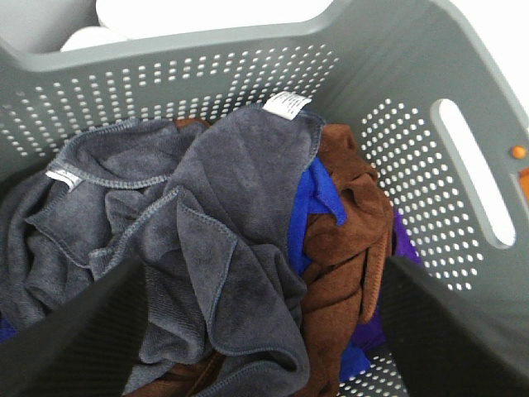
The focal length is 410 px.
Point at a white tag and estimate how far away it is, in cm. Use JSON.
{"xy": [285, 103], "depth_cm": 32.9}
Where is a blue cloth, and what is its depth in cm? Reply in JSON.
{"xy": [316, 194], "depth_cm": 34.0}
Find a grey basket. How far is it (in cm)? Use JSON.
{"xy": [375, 62], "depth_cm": 33.8}
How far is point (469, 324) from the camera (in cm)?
8.2
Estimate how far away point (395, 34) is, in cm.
30.8
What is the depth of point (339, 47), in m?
0.32
